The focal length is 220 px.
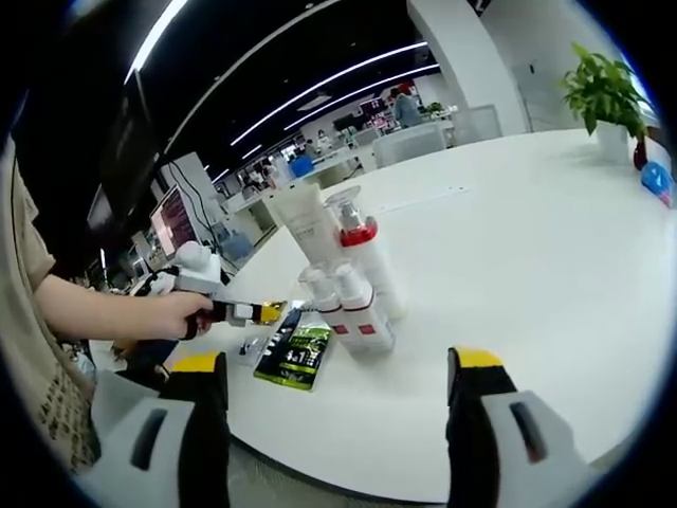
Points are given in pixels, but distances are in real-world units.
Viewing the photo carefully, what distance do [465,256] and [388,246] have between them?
0.157m

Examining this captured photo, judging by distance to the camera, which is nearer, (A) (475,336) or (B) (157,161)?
(A) (475,336)

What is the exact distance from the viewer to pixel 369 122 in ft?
13.147

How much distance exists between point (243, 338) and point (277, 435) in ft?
0.735

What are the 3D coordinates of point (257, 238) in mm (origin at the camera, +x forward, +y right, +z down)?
(3677, -1356, -256)

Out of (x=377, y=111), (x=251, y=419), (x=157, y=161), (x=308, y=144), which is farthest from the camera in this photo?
(x=308, y=144)

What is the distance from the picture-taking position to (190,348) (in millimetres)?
419

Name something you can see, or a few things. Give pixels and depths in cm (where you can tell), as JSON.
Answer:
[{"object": "potted plant", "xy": [605, 89]}, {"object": "green sachet", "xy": [297, 356], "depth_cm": 27.7}]

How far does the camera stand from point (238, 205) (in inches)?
134.74

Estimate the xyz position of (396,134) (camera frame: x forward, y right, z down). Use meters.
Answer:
(1.099, 0.339, -0.670)

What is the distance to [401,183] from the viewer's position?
71.1 centimetres

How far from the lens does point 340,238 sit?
228 millimetres

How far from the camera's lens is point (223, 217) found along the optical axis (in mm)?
3382

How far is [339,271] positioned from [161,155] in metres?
0.550

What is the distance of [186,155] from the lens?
345.1cm

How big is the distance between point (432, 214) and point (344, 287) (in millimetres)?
340

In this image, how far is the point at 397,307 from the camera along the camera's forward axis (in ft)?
0.832

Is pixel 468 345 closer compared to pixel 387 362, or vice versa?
pixel 468 345
